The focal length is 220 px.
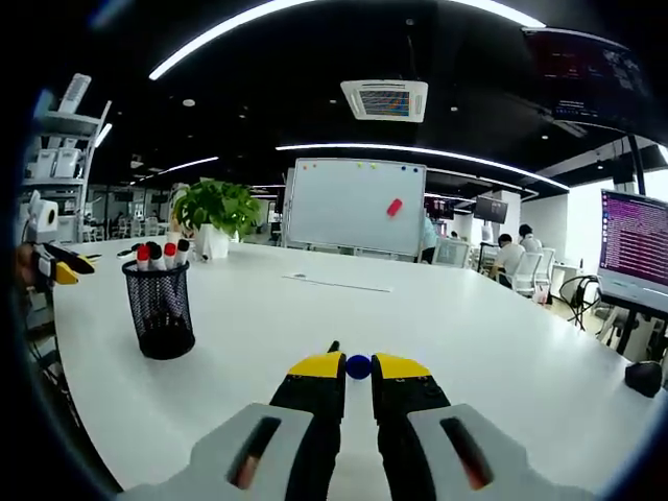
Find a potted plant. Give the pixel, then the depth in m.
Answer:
[217, 208], 0.637 m

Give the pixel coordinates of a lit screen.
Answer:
(637, 252)

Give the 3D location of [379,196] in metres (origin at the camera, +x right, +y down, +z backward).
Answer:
(0.188, -0.371, -1.367)

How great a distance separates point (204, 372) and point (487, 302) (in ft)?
1.958

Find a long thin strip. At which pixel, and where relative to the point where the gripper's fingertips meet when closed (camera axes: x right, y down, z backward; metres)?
(337,284), offset (-0.043, 0.022, -0.442)

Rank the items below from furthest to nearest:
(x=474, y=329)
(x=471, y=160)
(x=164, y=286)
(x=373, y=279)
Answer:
(x=471, y=160)
(x=373, y=279)
(x=474, y=329)
(x=164, y=286)

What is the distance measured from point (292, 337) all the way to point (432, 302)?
0.333 meters

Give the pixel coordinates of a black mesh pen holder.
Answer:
(159, 311)

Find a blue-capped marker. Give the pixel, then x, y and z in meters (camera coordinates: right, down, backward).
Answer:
(358,364), at (0.005, 0.058, -0.106)

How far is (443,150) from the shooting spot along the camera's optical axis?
3697 millimetres

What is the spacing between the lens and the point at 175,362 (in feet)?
0.516

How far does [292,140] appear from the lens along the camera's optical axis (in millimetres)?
3838

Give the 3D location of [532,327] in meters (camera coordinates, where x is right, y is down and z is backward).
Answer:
(0.370, 0.147, -0.312)

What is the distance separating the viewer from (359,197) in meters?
1.393

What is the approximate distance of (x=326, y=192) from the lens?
1.434 metres

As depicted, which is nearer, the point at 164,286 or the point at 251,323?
the point at 164,286

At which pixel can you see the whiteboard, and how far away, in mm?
(354, 206), 1407 mm

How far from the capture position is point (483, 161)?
3568 mm

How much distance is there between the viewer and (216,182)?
0.664 meters

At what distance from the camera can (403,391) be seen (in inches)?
2.69

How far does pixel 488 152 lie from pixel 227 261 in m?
4.638

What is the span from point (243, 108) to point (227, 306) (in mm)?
3549

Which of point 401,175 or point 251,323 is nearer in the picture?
point 251,323
